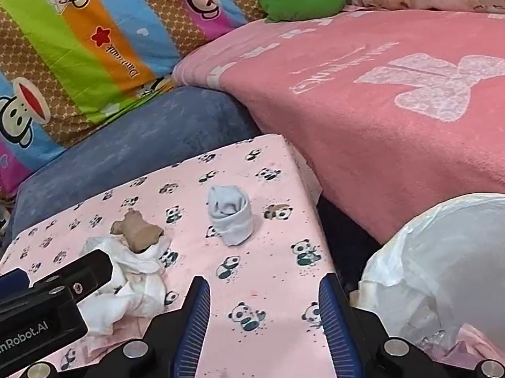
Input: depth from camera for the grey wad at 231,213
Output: approx. 34.8cm
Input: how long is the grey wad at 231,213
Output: approx. 6.7cm
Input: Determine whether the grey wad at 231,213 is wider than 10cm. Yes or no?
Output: no
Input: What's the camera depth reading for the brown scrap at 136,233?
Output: approx. 39.0cm
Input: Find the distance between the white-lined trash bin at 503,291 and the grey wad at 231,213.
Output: approx. 33.9cm
